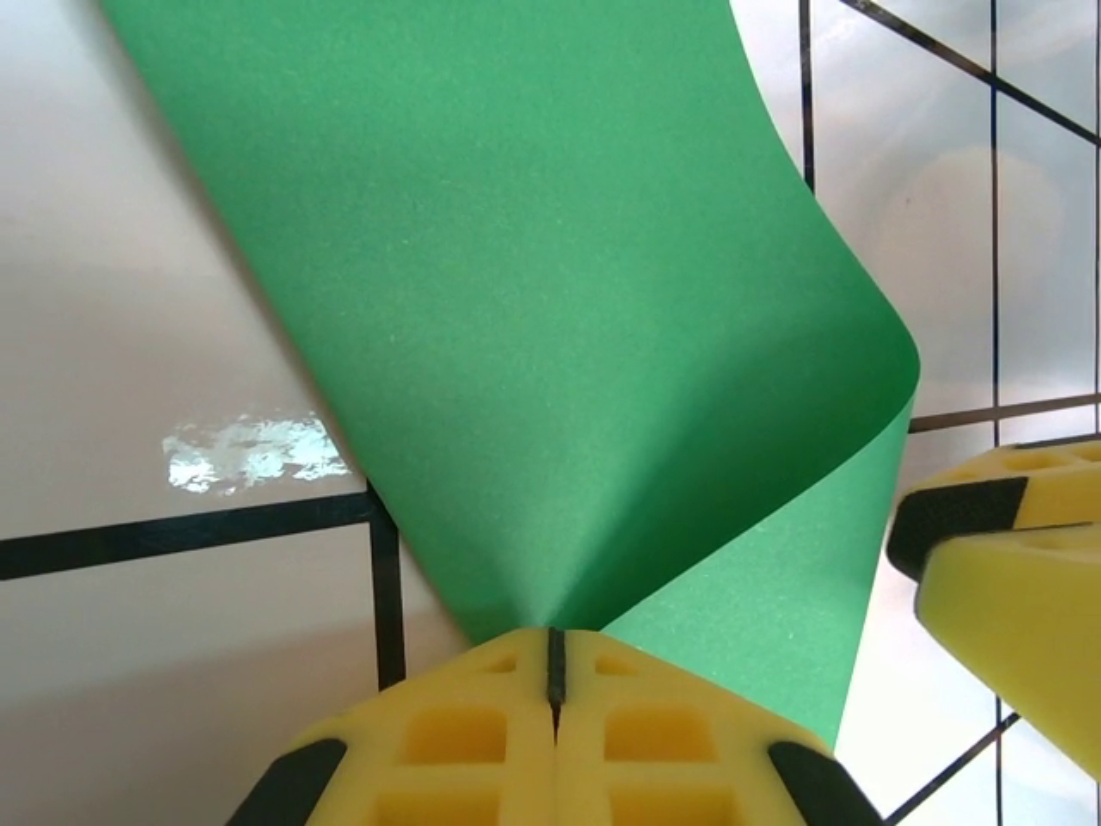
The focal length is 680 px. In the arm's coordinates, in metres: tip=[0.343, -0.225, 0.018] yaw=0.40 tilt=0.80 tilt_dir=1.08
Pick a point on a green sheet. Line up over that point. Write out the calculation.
Green sheet: at (590, 334)
Going straight down, the gripper lands at: (527, 651)
Gap right in the image ≈ 0.011 m
Gap up in the image ≈ 0.046 m
Image right, in the arm's axes = (cos(yaw), sin(yaw)) = (cos(0.40), sin(0.40)) = (0.921, 0.389)
Image up, in the arm's axes = (-sin(yaw), cos(yaw)) = (-0.389, 0.921)
Move = gap right × image right + gap up × image up = 0.011 × (0.921, 0.389) + 0.046 × (-0.389, 0.921) = (-0.008, 0.047) m
Target = tip + move = (0.343, -0.225) + (-0.008, 0.047) = (0.335, -0.178) m
Distance to move = √((-0.008)² + 0.047²) = 0.048 m
Already lined up (within 0.02 m)? 0.048 ≥ 0.02, so no
